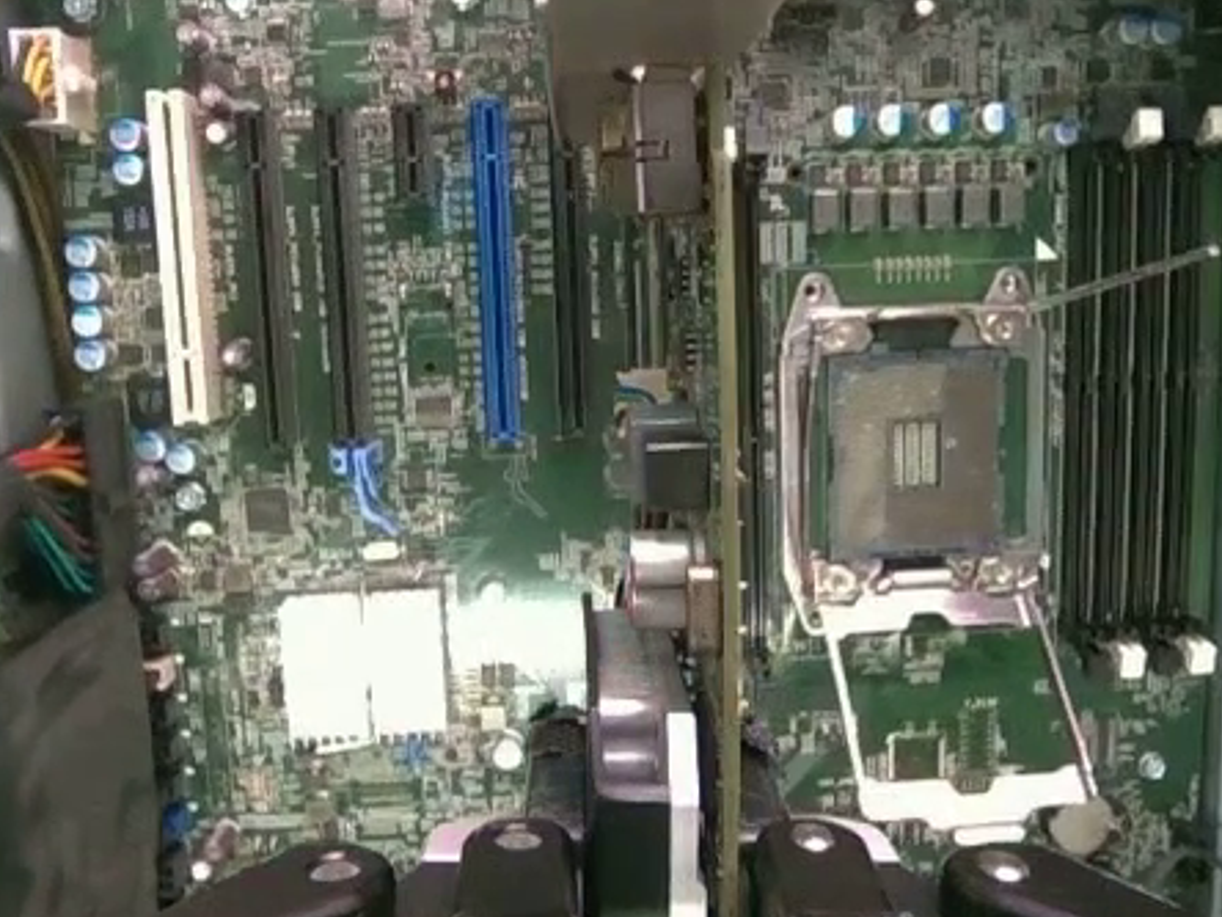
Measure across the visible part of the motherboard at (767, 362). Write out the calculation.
Real size ≈ 31.6 cm
Edge pixels: (86, 376), (1214, 354)
Size in the image = √((1214 − 86)² + (376 − 354)²) = 1128 px
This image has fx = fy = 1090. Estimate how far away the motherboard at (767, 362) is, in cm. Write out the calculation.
Distance = focal length × real size / size in the image = 1090 × 31.6 / 1128 = 30.5 cm
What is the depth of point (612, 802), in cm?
11.1
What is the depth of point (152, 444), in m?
0.291
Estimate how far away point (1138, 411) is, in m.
0.306
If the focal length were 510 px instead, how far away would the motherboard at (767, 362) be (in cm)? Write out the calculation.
Distance = focal length × real size / size in the image = 510 × 31.6 / 1128 = 14.3 cm
